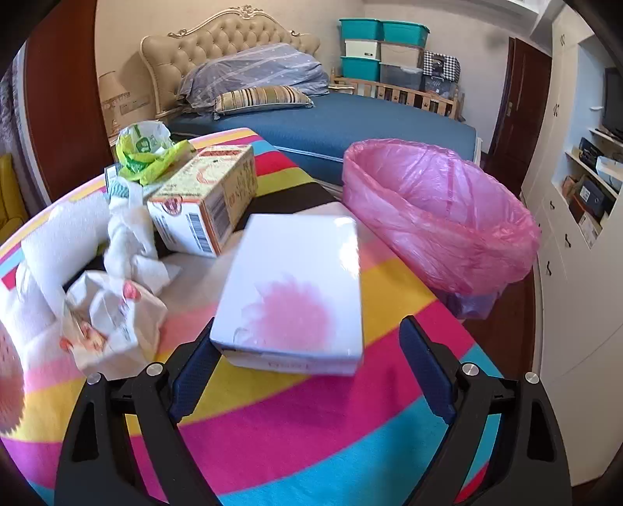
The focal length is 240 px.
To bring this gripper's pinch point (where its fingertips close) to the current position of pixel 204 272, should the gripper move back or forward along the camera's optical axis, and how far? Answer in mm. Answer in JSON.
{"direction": "forward", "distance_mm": 31}

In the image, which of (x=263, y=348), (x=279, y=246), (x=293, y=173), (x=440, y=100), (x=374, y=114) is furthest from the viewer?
(x=440, y=100)

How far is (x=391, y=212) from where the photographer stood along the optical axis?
0.560 feet

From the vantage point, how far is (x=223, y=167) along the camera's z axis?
0.543ft

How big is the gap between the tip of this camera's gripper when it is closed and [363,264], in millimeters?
62

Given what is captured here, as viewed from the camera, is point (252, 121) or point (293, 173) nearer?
point (293, 173)

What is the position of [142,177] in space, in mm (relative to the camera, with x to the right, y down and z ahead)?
(-160, -75, 176)

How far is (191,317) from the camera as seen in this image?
0.440 feet

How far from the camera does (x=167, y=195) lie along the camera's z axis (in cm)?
14.2

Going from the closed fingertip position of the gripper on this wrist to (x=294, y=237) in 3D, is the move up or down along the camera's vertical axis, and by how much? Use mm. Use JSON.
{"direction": "up", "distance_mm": 48}

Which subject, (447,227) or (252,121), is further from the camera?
(252,121)

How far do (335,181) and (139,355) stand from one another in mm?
823

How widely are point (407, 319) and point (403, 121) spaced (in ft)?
4.282

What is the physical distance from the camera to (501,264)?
0.473 ft

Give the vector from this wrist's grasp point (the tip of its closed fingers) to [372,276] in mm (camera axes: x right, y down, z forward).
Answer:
(39, -24, 33)

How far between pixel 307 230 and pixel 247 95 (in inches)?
51.55

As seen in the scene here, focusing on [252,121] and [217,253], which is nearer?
[217,253]

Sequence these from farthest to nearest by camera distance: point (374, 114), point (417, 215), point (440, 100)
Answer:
point (440, 100) > point (374, 114) > point (417, 215)

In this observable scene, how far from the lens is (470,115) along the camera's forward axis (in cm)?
255.0

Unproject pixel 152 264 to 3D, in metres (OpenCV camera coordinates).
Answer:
(-0.104, 0.005, 0.130)

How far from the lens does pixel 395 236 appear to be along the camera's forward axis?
0.179 meters

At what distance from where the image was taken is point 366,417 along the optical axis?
97mm

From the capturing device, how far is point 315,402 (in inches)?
4.06

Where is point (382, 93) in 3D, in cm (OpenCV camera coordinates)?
(89.9, -214.1, 251.1)

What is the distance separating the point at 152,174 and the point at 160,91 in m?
1.871

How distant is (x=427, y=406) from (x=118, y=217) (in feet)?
0.740

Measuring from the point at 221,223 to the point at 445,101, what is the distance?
3.103m
